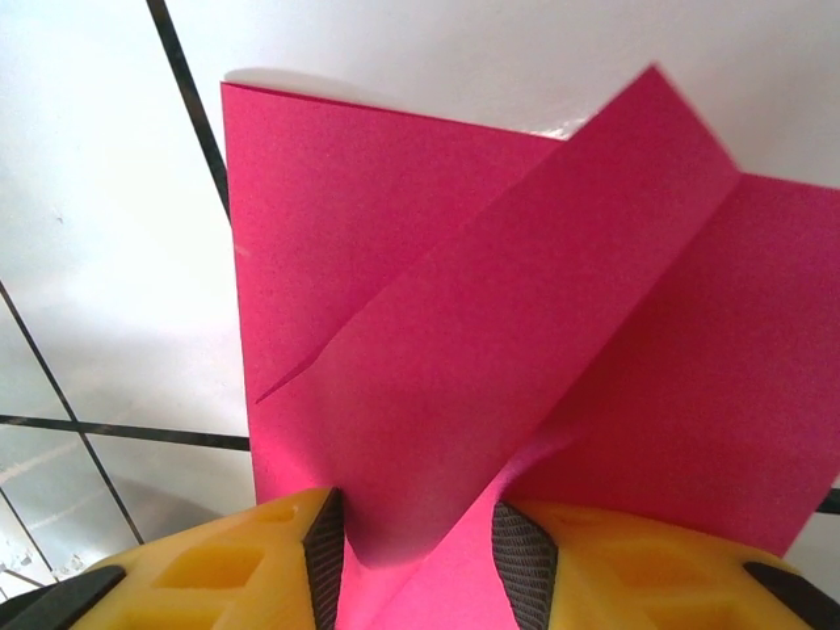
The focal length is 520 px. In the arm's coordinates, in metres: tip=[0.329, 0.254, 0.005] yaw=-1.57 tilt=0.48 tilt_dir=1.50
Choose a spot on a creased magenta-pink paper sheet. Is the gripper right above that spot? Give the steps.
Creased magenta-pink paper sheet: at (591, 320)
Where the gripper would land: (431, 511)
Error right in the image ≈ 0.023 m
Error up in the image ≈ 0.042 m
Image right, in the arm's axes = (cos(yaw), sin(yaw)) = (cos(-1.57), sin(-1.57)) = (0.001, -1.000)
Image up, in the arm's axes = (-sin(yaw), cos(yaw)) = (1.000, 0.001)
Move = error right × image right + error up × image up = 0.023 × (0.001, -1.000) + 0.042 × (1.000, 0.001) = (0.042, -0.023) m
Goal = tip + move = (0.329, 0.254) + (0.042, -0.023) = (0.371, 0.231) m
Length of the move = √(0.042² + (-0.023)²) = 0.048 m
Lined up (within 0.02 m)? 0.048 ≥ 0.02, so no
